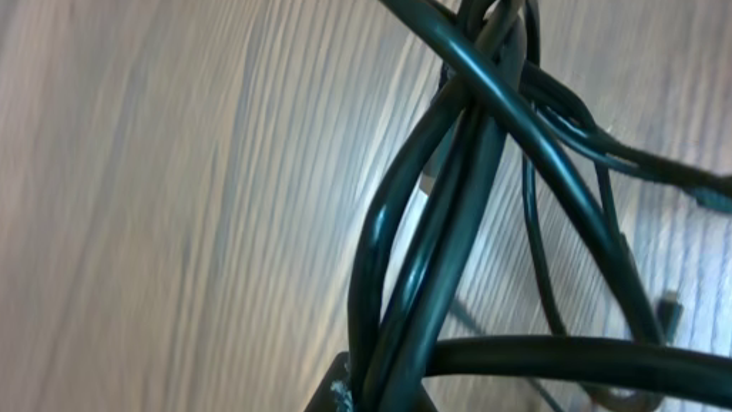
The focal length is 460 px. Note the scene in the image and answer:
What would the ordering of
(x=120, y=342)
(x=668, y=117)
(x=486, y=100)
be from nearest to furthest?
(x=486, y=100), (x=668, y=117), (x=120, y=342)

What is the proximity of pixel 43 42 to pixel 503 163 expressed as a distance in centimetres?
41.2

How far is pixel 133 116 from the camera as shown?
0.381 metres

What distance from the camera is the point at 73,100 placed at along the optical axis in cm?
40.2

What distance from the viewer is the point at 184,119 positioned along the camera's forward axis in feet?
1.198

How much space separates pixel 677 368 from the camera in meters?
0.061

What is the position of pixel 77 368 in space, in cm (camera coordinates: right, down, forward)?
(-22.7, 12.8, 36.7)

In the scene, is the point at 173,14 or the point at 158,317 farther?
the point at 173,14

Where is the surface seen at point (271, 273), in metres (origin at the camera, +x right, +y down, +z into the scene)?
(-0.066, 0.047, 0.328)

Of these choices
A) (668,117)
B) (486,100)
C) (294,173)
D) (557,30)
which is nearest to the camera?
(486,100)

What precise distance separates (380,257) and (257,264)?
26.2cm

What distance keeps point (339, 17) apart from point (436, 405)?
0.272 metres

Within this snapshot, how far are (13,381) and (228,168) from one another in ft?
0.845

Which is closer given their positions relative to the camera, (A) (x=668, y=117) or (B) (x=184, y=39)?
(A) (x=668, y=117)

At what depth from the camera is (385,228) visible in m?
0.085

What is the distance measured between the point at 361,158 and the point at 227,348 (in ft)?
0.541

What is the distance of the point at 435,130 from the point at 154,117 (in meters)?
0.343

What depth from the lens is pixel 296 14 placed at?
0.347 m

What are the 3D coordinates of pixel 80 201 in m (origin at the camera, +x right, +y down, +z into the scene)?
(-0.234, -0.003, 0.386)

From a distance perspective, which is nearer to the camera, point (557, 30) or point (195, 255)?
point (557, 30)

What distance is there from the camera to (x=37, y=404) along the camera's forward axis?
37.5 centimetres

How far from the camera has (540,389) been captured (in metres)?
0.269

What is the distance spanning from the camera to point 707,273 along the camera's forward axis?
251 millimetres
